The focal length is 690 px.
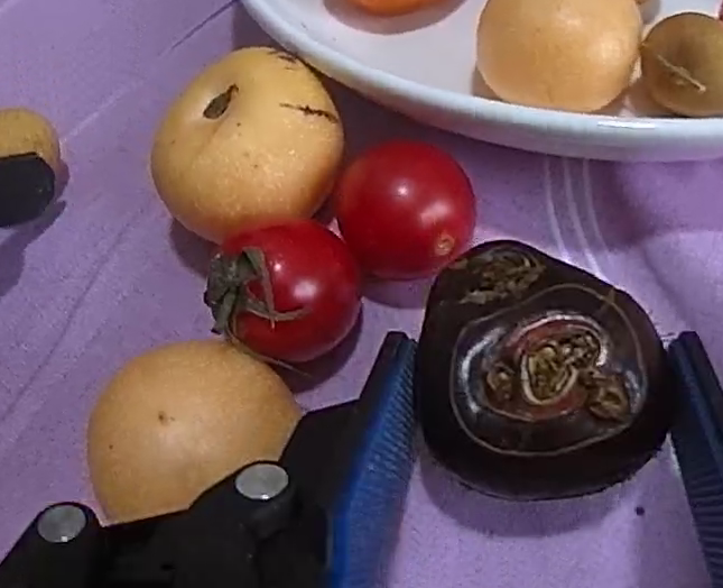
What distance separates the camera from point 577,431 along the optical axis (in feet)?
0.33

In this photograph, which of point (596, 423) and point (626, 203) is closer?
point (596, 423)

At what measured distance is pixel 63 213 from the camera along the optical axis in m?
0.19

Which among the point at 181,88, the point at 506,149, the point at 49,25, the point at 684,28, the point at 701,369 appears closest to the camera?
the point at 701,369

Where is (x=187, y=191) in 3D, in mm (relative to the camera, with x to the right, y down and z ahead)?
(-39, -21, 147)

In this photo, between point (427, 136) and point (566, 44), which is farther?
point (427, 136)

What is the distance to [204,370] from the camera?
123 millimetres

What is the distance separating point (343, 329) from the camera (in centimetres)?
13.6

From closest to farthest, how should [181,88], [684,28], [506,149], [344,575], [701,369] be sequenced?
1. [344,575]
2. [701,369]
3. [684,28]
4. [506,149]
5. [181,88]

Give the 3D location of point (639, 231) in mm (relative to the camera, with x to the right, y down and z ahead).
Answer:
(64, -14, 149)

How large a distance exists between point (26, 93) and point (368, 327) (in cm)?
16.6

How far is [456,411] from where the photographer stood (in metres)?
0.11

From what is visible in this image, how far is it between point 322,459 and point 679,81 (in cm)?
11.4

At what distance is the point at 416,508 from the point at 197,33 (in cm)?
17.5

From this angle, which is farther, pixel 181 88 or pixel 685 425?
pixel 181 88

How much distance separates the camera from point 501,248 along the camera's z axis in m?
0.12

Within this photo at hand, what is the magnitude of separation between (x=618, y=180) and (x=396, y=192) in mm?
59

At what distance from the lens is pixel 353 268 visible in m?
0.14

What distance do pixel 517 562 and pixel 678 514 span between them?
1.26 inches

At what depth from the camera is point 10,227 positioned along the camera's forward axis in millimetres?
191

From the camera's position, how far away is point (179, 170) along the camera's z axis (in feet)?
0.48

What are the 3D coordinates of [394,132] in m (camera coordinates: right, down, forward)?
(0.008, -0.043, 0.183)

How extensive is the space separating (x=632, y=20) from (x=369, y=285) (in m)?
0.09
